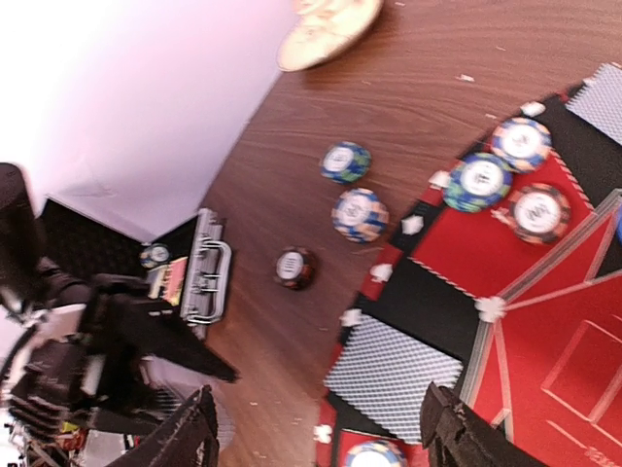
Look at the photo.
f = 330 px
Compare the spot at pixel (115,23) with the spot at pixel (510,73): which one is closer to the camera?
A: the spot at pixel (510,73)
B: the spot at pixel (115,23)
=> A: the spot at pixel (510,73)
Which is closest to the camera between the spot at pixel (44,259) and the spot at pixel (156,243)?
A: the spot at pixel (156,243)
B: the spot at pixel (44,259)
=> B: the spot at pixel (44,259)
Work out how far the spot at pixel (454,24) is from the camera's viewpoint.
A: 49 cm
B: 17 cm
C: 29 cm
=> C: 29 cm
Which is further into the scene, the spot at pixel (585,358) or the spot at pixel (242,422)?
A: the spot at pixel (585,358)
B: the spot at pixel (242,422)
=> B: the spot at pixel (242,422)
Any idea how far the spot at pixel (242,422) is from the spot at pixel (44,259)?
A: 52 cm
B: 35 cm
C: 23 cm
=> C: 23 cm
